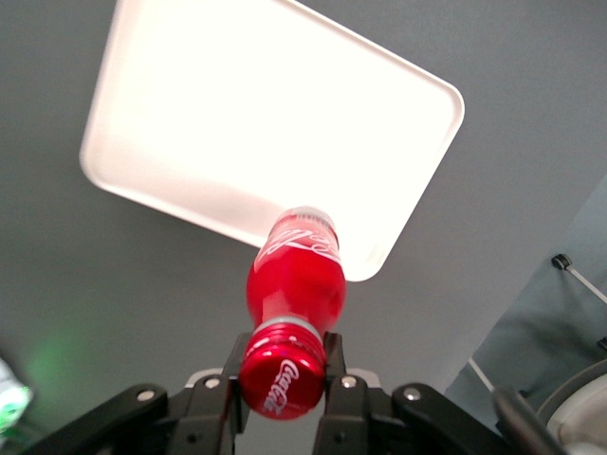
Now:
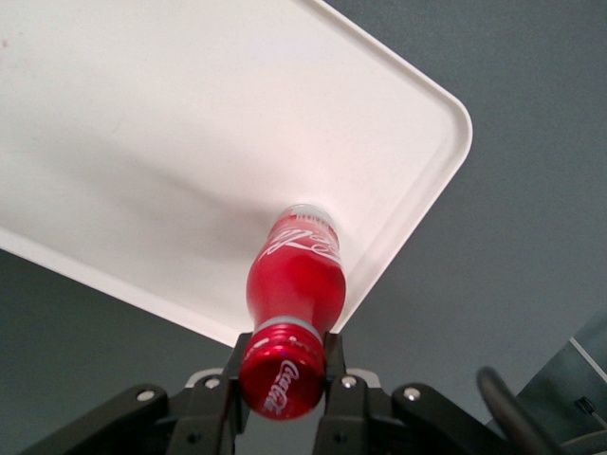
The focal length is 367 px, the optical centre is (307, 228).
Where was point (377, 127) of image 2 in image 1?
[403, 113]
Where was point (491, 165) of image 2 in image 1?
[475, 127]
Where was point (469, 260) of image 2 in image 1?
[469, 189]
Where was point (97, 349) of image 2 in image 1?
[242, 272]
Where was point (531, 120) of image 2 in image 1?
[496, 97]
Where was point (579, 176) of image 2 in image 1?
[532, 127]
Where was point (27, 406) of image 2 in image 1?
[202, 314]
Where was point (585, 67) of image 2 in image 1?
[524, 61]
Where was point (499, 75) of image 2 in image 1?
[472, 73]
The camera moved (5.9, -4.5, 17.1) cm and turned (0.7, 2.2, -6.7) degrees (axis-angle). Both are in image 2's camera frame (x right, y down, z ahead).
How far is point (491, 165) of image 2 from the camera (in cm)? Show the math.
Same point in image 1: (475, 127)
Lens distortion: small
Corrected for the turn = (475, 127) rotated by (-0.7, -2.2, 6.7) degrees = (468, 153)
Shift in x = 468 - 491 = -23 px
Pixels from centre = 468 - 307 = 161 px
Depth = (focal length * move right - pixels from centre * move ahead) / shift = (367 * 5.9 - 161 * 17.1) / (-23) = (2165.3 - 2753.1) / (-23) = -587.8 / (-23) = 25.6 cm
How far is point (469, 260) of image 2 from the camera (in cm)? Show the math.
Same point in image 1: (469, 189)
Lens distortion: small
Corrected for the turn = (469, 189) rotated by (-0.7, -2.2, 6.7) degrees = (455, 212)
Shift in y = 212 - 260 = -48 px
Pixels from centre = 212 - 228 = -16 px
Depth = (focal length * move down - pixels from centre * move ahead) / shift = (367 * (-4.5) - (-16) * 17.1) / (-48) = (-1651.5 - (-273.6)) / (-48) = -1377.9 / (-48) = 28.7 cm
